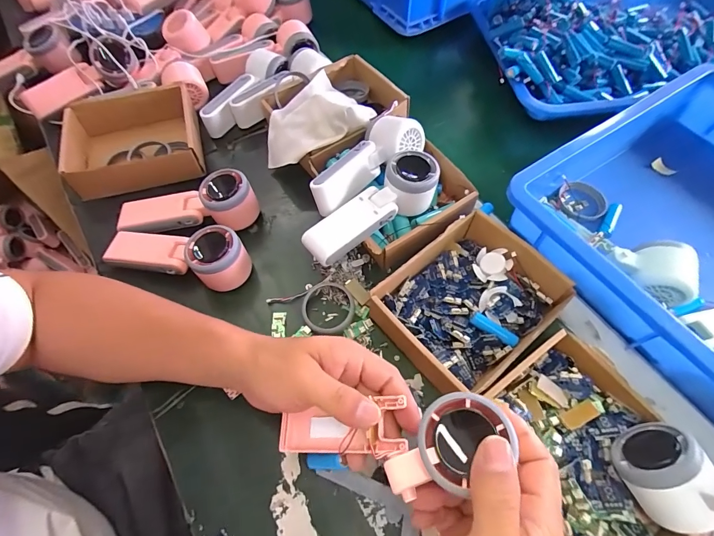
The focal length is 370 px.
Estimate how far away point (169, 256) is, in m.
0.400
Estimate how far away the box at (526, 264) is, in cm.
39.5
